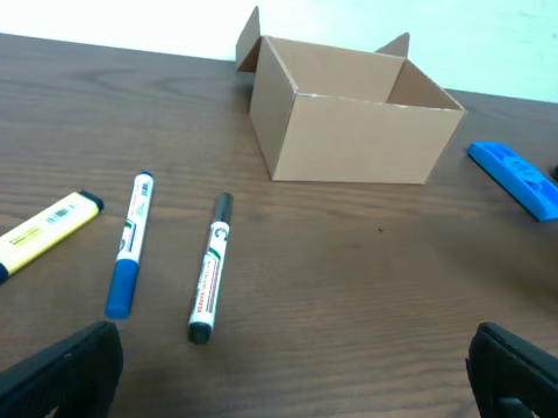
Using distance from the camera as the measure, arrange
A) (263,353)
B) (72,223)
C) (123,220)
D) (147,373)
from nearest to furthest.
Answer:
(147,373), (263,353), (72,223), (123,220)

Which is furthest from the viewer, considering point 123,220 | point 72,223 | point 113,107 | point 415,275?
point 113,107

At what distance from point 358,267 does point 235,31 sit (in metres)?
0.418

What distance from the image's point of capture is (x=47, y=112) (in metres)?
0.393

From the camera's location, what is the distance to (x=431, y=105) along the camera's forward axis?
421 mm

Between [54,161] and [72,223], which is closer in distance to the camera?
[72,223]

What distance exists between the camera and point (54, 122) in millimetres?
383

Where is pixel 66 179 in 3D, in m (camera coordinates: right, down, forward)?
(-0.181, -0.025, 0.328)

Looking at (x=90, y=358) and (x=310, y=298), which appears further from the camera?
(x=310, y=298)

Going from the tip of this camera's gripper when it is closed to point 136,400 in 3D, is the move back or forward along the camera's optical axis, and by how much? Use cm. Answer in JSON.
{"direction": "forward", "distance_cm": 11.8}

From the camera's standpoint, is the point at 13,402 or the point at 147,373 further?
the point at 147,373

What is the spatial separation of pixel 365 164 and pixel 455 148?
0.730 ft

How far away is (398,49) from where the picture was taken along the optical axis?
54.8cm

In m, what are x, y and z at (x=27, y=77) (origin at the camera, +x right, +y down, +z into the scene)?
(-0.284, -0.149, 0.433)

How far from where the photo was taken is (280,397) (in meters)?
0.230

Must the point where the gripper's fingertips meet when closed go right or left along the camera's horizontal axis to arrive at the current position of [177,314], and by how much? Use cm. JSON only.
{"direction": "left", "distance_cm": 7.1}

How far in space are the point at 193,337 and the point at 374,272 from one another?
164mm

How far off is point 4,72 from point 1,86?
1.25 inches

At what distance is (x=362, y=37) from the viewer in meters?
0.615

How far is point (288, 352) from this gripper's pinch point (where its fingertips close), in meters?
0.170

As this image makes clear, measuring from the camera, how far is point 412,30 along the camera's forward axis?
62.8 centimetres

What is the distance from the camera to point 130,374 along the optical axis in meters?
0.223

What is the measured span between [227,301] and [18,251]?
0.463ft

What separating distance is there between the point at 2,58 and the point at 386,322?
1.677 ft

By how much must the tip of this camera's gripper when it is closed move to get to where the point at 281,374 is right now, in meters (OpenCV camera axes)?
(0.000, 0.072, 0.146)

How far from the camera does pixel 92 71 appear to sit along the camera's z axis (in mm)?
474

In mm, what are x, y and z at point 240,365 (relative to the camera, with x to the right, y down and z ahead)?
(-25, 99, 241)
